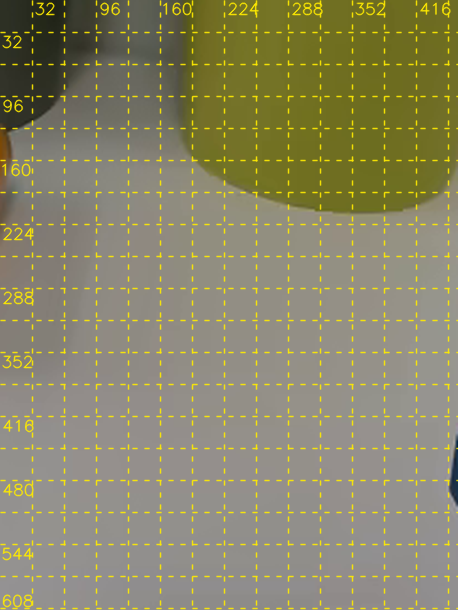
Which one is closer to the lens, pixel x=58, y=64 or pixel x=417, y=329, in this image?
pixel x=417, y=329
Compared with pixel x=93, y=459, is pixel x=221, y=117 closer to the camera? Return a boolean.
false
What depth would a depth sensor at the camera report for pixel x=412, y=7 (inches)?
14.9
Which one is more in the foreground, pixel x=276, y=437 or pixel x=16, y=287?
pixel x=276, y=437
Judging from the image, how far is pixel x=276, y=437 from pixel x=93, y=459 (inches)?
2.6
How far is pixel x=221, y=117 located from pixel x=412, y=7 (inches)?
4.4
